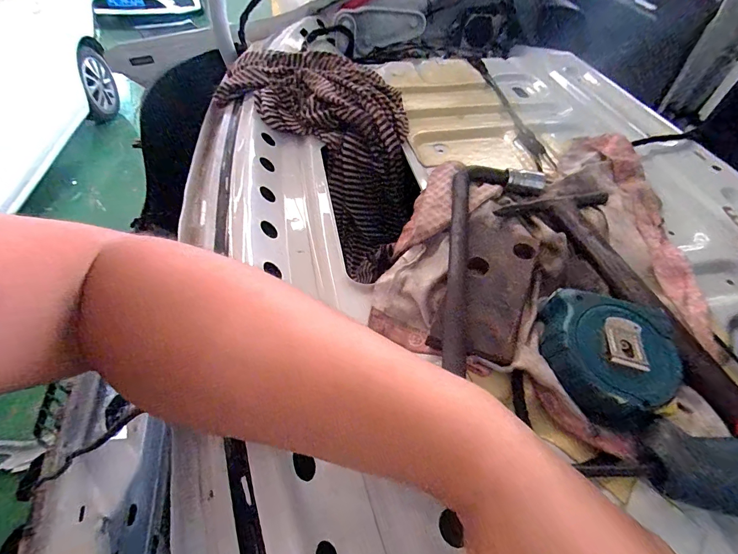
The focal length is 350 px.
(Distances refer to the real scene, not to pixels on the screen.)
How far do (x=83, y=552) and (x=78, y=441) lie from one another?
0.17 meters

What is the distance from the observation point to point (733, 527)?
0.658ft

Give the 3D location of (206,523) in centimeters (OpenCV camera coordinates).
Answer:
(-9.6, 14.5, 20.5)

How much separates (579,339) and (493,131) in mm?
336

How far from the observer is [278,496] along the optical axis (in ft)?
0.62

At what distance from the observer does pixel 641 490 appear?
0.21m

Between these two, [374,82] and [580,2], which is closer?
[374,82]

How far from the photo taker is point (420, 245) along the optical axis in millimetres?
326

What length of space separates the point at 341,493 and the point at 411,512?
43 millimetres

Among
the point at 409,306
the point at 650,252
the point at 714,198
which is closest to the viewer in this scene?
the point at 409,306

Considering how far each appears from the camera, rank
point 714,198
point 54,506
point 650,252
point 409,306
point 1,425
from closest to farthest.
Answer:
point 409,306
point 650,252
point 714,198
point 54,506
point 1,425

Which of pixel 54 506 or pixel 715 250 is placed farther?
pixel 54 506

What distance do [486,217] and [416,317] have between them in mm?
123

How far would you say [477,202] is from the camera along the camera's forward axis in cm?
33.3

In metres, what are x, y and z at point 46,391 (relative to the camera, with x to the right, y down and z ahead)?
(-0.565, 0.200, 0.612)

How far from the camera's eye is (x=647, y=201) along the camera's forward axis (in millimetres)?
364

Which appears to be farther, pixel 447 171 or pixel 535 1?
pixel 535 1

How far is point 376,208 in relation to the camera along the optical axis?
457mm

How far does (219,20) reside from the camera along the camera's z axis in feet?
2.24

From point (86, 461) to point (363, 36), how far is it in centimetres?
90.3

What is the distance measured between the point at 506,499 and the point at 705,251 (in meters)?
0.35

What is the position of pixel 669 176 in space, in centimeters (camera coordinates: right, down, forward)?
(35.4, -11.8, 41.1)

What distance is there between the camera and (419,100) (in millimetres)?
496
